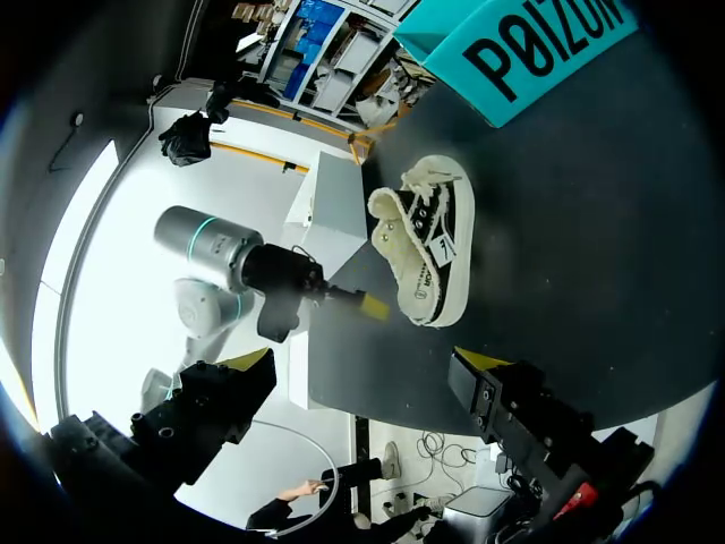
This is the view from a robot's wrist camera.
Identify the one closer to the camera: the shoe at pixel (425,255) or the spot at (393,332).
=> The shoe at pixel (425,255)
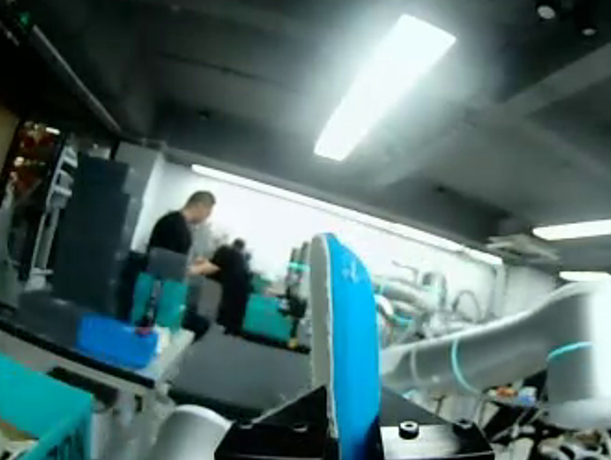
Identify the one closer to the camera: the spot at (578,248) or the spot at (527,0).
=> The spot at (527,0)
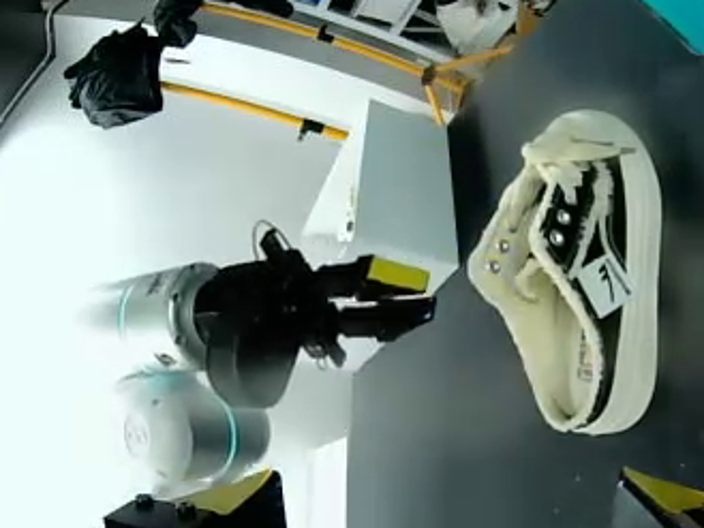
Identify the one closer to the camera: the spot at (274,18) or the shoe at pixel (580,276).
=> The shoe at pixel (580,276)
